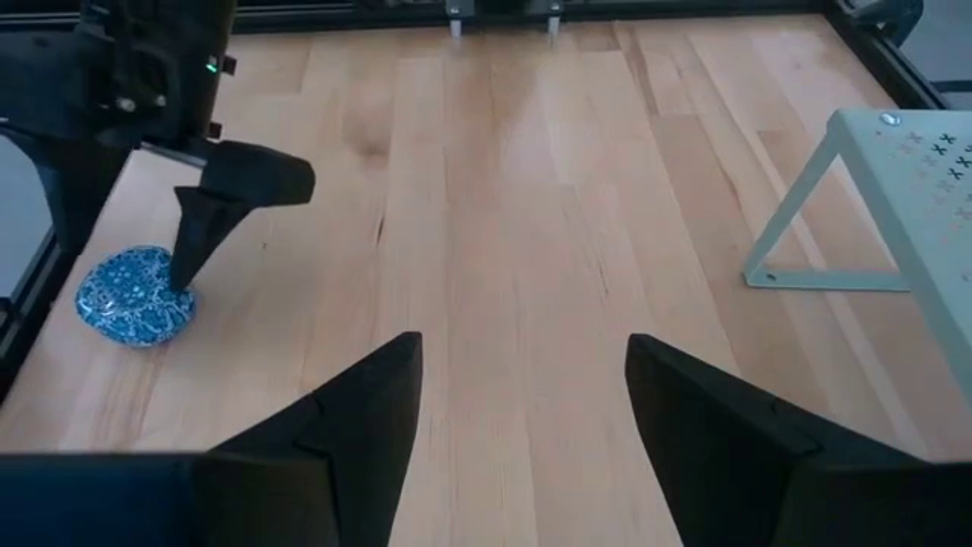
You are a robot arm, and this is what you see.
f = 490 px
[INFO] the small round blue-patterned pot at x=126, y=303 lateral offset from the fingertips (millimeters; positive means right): -230
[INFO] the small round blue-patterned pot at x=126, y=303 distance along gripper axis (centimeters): 17.8
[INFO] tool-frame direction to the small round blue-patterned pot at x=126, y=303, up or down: down
